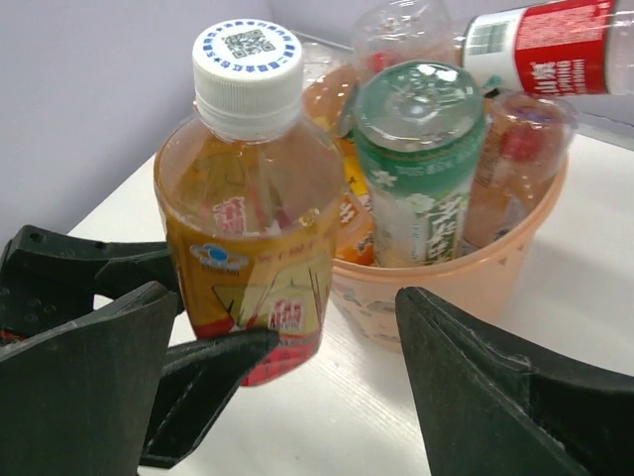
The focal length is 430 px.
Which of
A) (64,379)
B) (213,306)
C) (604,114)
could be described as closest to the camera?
(64,379)

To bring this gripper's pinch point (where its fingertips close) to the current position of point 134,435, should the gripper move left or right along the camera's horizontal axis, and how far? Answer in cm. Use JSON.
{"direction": "left", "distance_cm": 3.7}

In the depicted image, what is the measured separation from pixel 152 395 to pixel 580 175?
23.68 inches

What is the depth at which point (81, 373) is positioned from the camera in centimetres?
8.2

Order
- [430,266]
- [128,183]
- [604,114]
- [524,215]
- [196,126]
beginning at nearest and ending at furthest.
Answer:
[196,126] < [430,266] < [524,215] < [604,114] < [128,183]

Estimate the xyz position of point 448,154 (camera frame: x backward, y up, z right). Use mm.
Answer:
(-199, 38, 60)

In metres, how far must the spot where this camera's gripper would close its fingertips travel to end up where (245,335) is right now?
0.052

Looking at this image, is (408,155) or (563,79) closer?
(408,155)

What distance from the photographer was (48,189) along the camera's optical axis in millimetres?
708

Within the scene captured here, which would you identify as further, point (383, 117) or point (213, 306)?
point (383, 117)

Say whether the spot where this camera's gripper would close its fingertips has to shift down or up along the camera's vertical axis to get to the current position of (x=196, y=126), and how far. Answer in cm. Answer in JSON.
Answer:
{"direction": "up", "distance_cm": 5.3}

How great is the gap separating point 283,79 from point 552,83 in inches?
9.85

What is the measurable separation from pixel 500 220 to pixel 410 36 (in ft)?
0.471

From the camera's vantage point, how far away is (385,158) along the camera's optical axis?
204 millimetres

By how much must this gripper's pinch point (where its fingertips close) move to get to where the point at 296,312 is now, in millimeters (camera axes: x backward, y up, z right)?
(-34, -14, 3)

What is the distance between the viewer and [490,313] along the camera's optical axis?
419mm

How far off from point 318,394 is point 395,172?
36.0 centimetres

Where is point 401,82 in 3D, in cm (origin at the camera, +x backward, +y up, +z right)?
(-21.6, 7.8, 4.2)

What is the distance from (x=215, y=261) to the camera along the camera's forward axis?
0.458 ft

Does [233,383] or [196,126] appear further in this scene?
[233,383]

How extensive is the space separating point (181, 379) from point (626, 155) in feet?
2.023

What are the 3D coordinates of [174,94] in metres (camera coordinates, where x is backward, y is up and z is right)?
(-0.811, 0.278, -0.276)

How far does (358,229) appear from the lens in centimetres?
33.4

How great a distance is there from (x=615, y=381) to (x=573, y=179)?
0.584m

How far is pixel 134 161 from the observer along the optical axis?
809mm

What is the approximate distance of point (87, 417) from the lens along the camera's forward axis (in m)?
0.085

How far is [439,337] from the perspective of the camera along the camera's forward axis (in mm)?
108
